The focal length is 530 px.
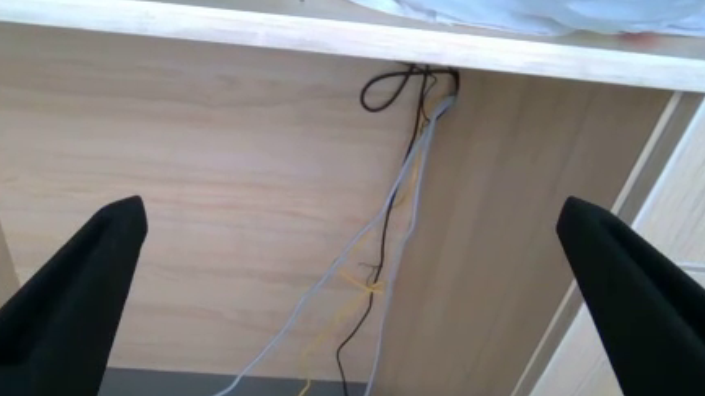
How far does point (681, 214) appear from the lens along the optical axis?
1.284ft

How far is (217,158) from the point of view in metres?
0.851

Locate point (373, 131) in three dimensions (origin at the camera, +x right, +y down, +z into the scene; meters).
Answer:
(0.029, -0.102, 0.843)

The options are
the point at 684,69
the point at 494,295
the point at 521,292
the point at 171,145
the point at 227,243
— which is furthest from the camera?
the point at 227,243

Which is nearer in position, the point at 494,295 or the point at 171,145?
the point at 494,295

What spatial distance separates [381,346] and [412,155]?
1.355 feet

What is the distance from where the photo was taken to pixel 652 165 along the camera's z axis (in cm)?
37.4

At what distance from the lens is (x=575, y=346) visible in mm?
462

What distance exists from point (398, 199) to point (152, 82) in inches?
16.63

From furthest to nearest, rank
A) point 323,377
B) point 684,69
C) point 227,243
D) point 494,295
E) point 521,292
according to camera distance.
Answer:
point 323,377
point 227,243
point 494,295
point 521,292
point 684,69

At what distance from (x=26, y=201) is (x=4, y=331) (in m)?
0.937

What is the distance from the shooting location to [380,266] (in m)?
0.959

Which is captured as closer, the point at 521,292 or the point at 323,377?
the point at 521,292

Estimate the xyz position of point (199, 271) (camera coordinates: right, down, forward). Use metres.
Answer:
(-0.292, 0.139, 0.976)

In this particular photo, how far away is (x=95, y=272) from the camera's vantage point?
0.097m

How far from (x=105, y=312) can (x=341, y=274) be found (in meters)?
0.882

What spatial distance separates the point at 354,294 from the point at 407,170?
287 millimetres

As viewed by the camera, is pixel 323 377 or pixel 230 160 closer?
pixel 230 160

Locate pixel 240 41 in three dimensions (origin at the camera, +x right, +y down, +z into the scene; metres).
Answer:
(-0.064, -0.087, 0.298)

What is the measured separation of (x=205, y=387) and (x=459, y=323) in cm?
66.3

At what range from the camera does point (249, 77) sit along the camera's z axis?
0.785 m

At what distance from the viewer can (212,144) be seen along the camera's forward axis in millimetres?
837

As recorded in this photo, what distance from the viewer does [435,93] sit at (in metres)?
0.783
